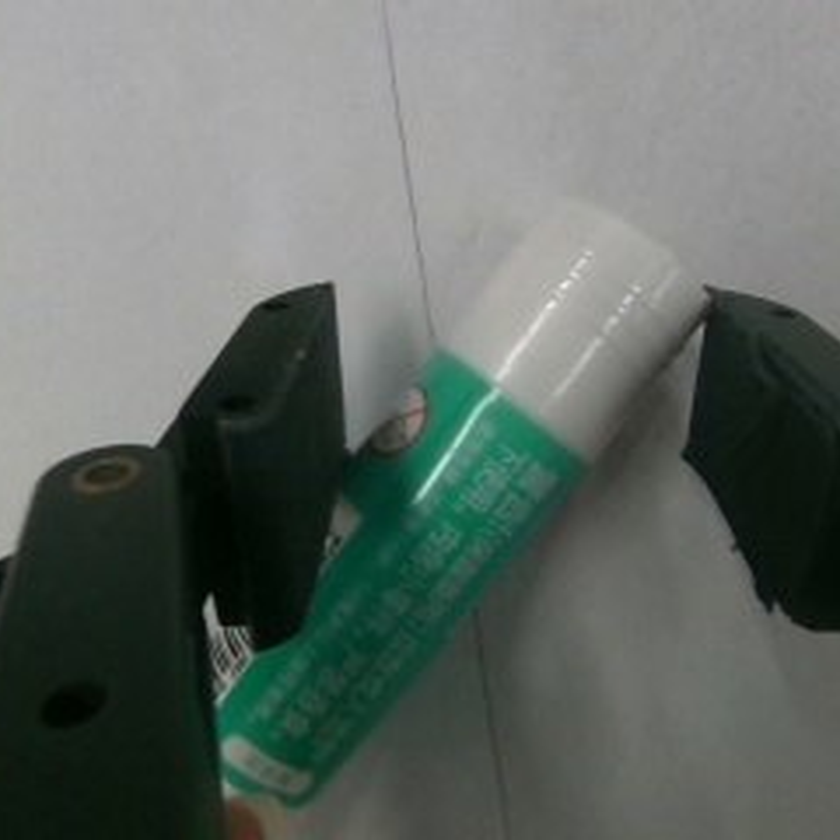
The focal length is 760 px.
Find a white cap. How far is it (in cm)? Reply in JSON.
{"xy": [575, 327], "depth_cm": 8.9}
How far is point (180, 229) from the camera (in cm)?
12.1
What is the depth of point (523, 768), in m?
0.110
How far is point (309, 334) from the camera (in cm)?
8.4
